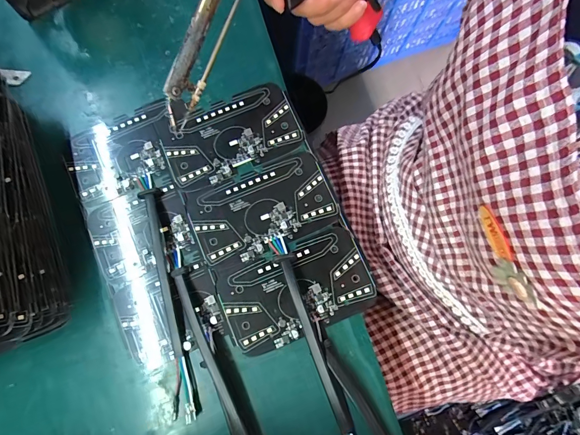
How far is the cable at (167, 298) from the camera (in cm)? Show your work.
Endpoints: (145, 180), (190, 421)
Physical size ≈ 21.6 cm
Size in pixels = √((190 − 145)² + (421 − 180)²) = 245 px
Focal length ≈ 340 px
Depth = focal length × physical size / size in pixels = 340 × 21.6 / 245 = 30.0 cm
